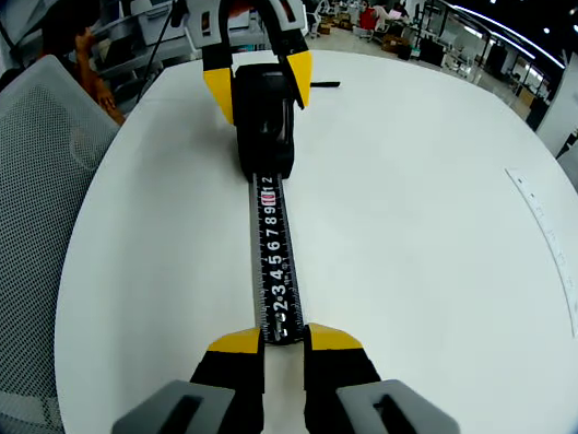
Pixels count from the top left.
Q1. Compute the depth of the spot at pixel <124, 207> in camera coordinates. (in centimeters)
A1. About 17 centimeters.

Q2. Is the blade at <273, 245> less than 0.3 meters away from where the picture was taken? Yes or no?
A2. Yes.

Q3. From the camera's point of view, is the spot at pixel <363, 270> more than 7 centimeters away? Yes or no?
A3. Yes.

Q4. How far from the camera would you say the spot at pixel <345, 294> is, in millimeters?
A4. About 140 millimeters.

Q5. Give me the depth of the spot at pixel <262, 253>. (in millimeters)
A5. About 145 millimeters.

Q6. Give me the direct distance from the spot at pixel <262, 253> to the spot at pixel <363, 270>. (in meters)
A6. About 0.07 meters.

